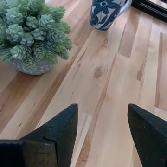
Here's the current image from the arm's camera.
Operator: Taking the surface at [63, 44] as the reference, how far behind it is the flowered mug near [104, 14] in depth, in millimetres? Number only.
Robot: 149
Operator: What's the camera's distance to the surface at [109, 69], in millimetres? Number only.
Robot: 379
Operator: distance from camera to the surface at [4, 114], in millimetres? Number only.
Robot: 263
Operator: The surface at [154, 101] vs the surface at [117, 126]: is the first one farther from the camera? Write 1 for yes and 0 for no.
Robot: 1
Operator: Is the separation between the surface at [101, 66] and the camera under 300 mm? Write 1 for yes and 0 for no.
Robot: 0
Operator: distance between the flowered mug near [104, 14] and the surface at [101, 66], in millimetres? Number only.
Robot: 145
